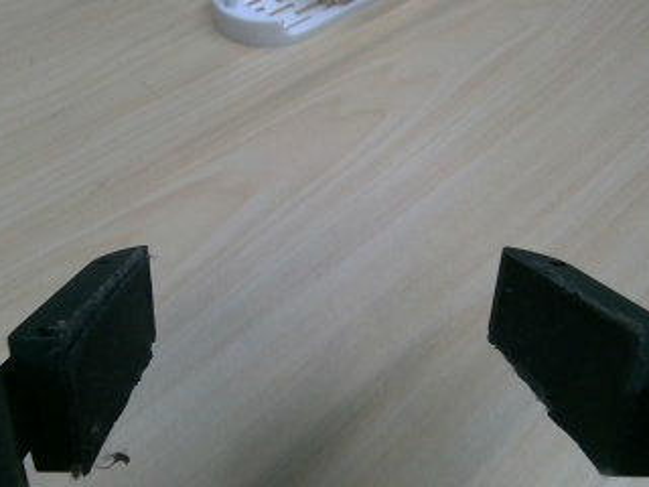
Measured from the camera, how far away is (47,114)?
0.695 ft

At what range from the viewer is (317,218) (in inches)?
7.27

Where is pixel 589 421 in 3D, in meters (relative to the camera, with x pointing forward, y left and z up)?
(0.078, -0.044, -0.030)

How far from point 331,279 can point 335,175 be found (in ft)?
0.17

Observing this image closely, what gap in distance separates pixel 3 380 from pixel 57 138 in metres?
0.18

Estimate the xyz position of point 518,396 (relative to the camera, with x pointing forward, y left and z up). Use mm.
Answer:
(151, -63, -51)

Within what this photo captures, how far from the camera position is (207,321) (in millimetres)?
159

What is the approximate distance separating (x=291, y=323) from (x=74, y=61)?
19.8cm

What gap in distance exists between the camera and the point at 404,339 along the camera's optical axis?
0.522 feet

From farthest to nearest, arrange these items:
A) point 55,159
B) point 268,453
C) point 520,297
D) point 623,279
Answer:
point 55,159 > point 623,279 > point 268,453 > point 520,297

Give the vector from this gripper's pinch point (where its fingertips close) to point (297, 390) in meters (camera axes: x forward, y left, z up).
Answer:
(0.034, 0.008, -0.042)

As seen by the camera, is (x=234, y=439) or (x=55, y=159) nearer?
(x=234, y=439)

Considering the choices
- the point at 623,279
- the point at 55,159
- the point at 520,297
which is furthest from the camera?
the point at 55,159

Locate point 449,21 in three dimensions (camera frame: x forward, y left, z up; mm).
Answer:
(261, -71, 129)

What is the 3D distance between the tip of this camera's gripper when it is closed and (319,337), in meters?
0.05

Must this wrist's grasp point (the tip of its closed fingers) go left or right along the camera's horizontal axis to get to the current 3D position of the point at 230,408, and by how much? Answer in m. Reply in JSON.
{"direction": "left", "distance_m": 0.030}

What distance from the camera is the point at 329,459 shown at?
0.14 meters

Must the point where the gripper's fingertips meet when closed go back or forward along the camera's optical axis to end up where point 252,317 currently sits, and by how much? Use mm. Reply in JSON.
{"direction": "forward", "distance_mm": 47}

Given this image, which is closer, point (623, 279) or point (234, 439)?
point (234, 439)

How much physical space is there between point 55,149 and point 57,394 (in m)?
0.18

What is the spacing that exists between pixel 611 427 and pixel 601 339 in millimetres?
14

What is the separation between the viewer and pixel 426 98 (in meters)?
0.23

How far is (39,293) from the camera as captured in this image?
16.1 centimetres

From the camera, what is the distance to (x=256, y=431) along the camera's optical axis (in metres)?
0.14

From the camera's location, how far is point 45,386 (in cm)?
6.1

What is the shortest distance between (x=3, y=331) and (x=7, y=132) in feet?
0.36

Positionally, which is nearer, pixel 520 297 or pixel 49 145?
pixel 520 297
